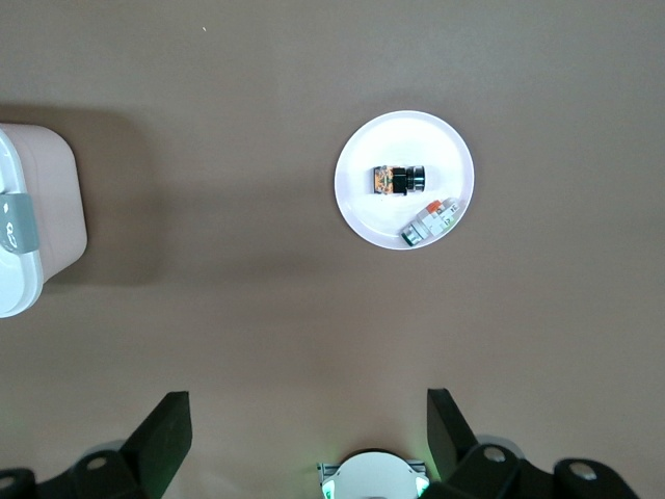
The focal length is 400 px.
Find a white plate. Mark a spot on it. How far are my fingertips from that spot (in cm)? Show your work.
Where the fingertips would meet: at (308, 397), depth ≈ 16.4 cm
White plate: at (400, 137), depth ≈ 52.7 cm
Ahead = object depth − fingertip depth = 52.7 − 16.4 = 36.3 cm
Right of the fingertips ≈ 9.7 cm
Down from the fingertips ≈ -20.9 cm
Straight-line distance = √(ahead² + right² + down²) = √(36.3² + 9.7² + (-20.9)²) = 43.0 cm
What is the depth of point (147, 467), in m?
0.115
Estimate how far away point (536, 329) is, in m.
0.610
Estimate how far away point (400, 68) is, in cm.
50.6
